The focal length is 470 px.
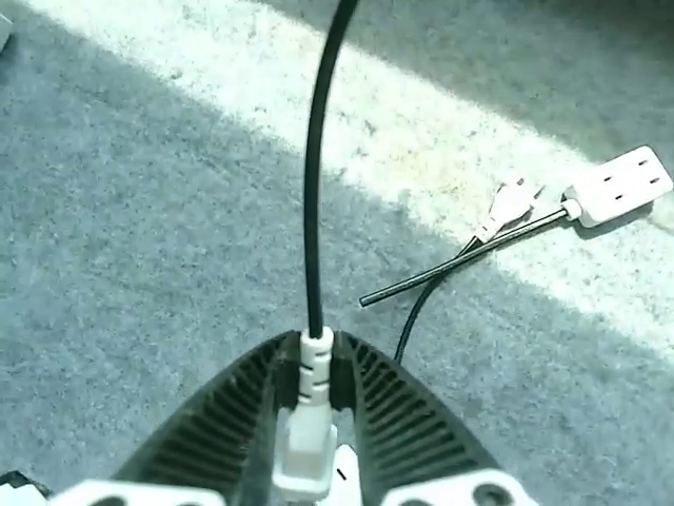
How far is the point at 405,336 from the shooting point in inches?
10.63

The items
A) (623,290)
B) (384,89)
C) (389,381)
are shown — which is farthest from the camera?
(384,89)

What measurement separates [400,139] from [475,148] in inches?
1.82

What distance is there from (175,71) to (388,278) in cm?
19.4

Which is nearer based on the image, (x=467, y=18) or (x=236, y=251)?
(x=236, y=251)

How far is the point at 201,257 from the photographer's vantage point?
0.29m

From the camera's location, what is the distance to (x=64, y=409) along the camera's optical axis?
271 millimetres

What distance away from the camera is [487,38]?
12.13 inches

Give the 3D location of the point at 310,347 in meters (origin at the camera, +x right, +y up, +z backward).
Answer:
(-0.009, -0.023, -0.116)

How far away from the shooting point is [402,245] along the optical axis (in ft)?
0.93

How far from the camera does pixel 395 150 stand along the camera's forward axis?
0.968ft

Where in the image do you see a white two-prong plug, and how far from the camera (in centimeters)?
(304, 439), 11.5 centimeters

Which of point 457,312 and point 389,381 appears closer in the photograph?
point 389,381

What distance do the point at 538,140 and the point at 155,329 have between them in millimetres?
257

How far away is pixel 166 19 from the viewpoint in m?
0.32

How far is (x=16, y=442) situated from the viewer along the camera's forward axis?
269 millimetres

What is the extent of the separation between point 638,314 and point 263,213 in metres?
0.22

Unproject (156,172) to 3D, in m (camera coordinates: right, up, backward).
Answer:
(-0.120, 0.051, -0.298)
